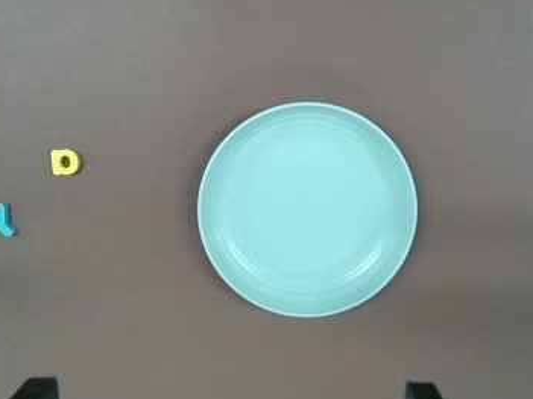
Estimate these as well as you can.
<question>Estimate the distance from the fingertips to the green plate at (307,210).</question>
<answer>approximately 0.391 m</answer>
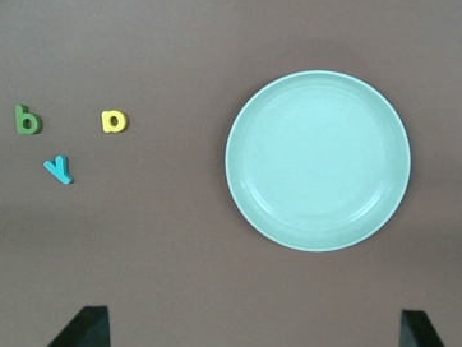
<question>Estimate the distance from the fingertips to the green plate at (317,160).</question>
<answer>approximately 0.390 m</answer>
